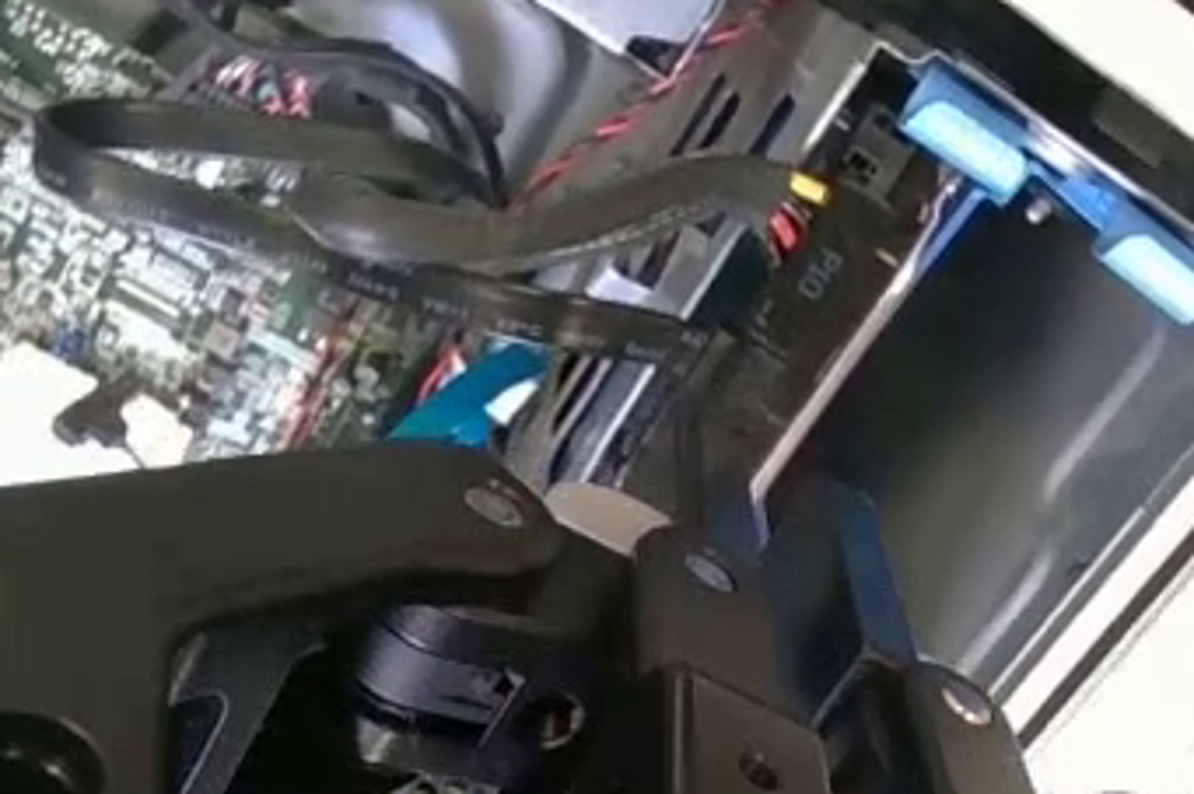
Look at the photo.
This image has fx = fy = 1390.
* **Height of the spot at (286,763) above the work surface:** 238 millimetres.
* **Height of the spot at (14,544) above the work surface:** 254 millimetres.
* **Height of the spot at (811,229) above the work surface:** 149 millimetres.
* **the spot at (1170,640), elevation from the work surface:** 0 millimetres.
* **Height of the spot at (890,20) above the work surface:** 143 millimetres.
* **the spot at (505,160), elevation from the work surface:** 0 millimetres.
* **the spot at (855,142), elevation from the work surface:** 144 millimetres.
